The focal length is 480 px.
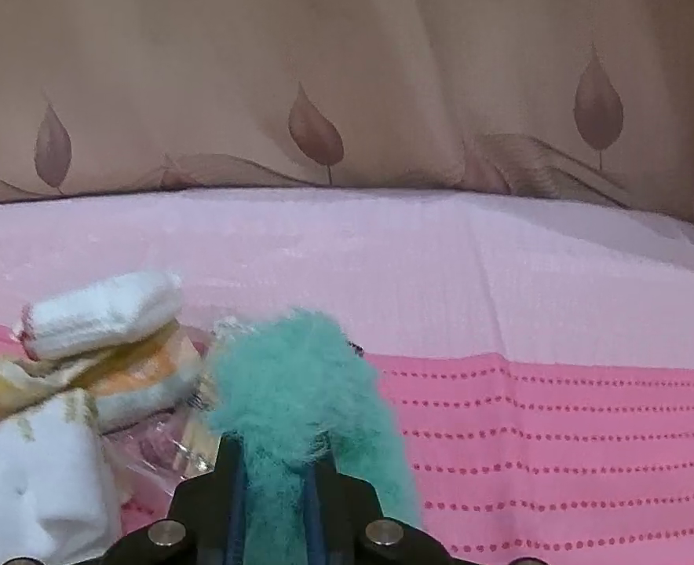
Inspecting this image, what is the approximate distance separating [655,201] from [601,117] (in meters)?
0.110

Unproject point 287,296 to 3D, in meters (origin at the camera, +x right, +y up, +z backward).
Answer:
(-0.038, -0.009, -0.311)

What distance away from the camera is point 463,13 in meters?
0.343

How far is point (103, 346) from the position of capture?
0.206 meters

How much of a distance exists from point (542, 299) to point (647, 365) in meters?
0.086

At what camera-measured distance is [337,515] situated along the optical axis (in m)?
0.083

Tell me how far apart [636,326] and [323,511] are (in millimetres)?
288

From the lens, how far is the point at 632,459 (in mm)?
204

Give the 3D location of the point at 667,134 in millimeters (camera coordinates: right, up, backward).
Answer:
(316, 145, -379)

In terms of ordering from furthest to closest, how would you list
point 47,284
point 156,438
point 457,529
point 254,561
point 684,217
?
1. point 684,217
2. point 47,284
3. point 156,438
4. point 457,529
5. point 254,561

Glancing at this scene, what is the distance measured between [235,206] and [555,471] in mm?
332

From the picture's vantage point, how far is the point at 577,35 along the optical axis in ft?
1.129

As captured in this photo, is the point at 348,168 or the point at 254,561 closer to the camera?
the point at 254,561

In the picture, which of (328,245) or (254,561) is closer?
(254,561)

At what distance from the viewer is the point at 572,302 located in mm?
308

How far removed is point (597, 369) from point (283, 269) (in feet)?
0.715

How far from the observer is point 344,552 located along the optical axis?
72 mm

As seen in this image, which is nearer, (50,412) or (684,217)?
(50,412)

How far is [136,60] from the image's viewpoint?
380 millimetres

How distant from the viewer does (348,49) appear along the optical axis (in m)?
0.347

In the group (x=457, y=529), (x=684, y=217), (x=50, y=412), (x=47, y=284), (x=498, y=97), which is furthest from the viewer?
(x=684, y=217)

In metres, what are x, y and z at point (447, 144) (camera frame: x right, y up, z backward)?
(0.087, 0.117, -0.394)

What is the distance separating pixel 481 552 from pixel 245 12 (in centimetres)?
40.2
